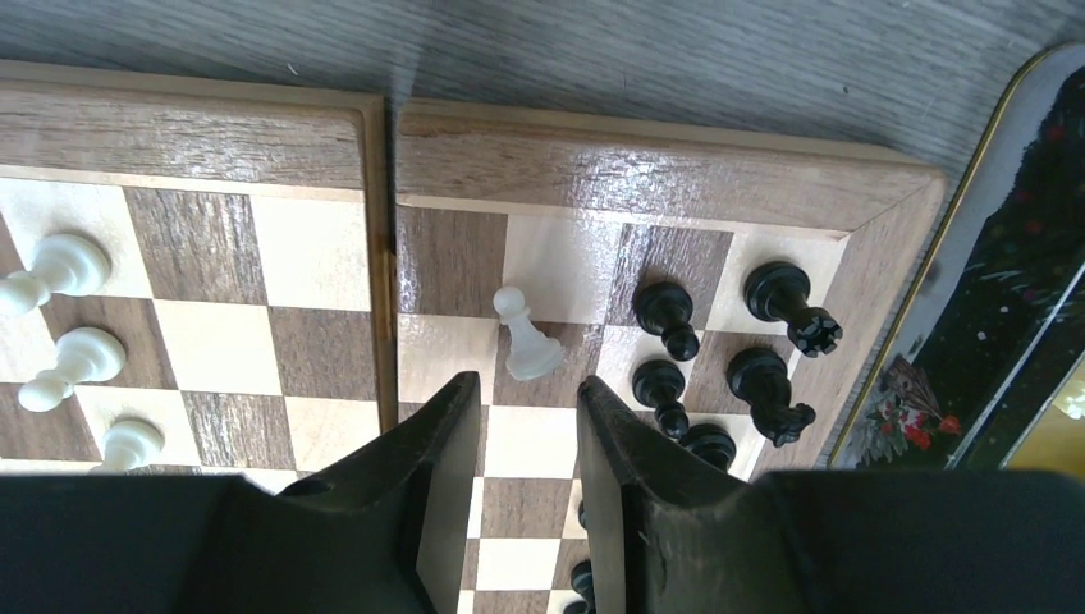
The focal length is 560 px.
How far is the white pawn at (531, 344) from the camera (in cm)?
15.4
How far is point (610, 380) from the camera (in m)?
0.17
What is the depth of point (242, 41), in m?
0.14
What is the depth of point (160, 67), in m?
0.14
